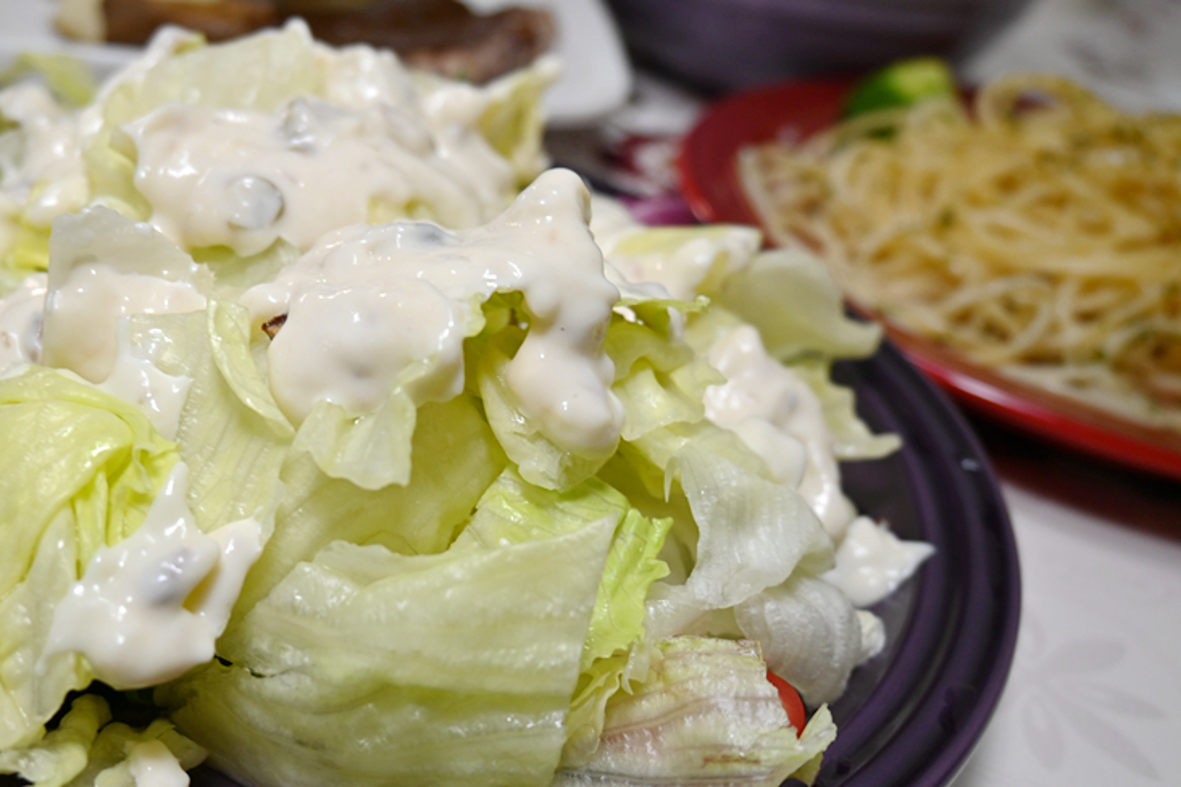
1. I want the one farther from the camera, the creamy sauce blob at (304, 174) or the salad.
The creamy sauce blob.
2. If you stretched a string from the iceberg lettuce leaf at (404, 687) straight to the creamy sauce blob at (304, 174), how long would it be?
Around 10.3 cm.
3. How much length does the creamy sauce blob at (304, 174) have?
Around 7.0 cm.
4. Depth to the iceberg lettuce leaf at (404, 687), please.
Around 21.3 cm.
